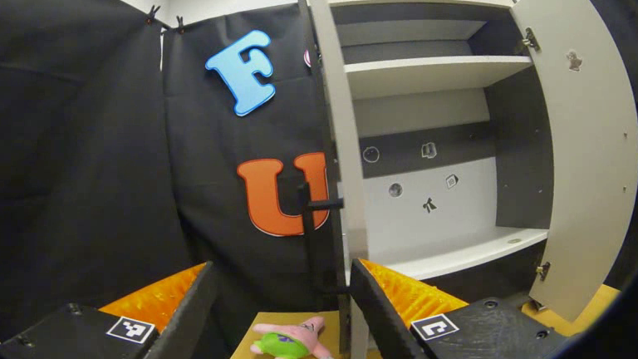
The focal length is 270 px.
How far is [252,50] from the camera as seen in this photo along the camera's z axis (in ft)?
2.759

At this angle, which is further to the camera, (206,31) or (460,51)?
(206,31)

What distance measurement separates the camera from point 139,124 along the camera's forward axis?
2.533 feet

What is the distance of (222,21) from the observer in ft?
2.760

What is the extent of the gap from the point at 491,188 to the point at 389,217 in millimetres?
340

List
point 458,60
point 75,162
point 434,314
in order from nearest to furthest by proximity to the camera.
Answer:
point 434,314
point 458,60
point 75,162

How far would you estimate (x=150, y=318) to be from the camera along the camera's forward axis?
78 mm

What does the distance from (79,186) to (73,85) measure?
0.344 m

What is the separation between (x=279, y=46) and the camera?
2.785 ft

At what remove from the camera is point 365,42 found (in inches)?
23.22

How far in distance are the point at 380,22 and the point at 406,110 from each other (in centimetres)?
27.9

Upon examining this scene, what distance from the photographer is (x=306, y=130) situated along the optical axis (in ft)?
2.867

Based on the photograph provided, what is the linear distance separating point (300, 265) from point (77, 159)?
2.712 ft

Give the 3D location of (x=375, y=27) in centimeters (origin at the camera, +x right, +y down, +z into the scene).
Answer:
(14.0, -37.6, 49.6)

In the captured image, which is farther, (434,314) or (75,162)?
(75,162)

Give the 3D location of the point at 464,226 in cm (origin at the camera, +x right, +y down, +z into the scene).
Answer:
(43.3, 16.8, 69.7)

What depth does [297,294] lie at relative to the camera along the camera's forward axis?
923 millimetres

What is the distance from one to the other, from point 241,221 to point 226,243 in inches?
4.64

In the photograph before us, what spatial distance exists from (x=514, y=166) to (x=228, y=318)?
1161 mm

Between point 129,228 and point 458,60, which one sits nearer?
point 458,60

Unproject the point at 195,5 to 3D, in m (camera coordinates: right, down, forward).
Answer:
(-0.725, -1.191, 1.157)

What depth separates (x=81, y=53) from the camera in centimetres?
47.6

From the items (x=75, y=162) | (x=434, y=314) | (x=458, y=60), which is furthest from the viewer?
(x=75, y=162)
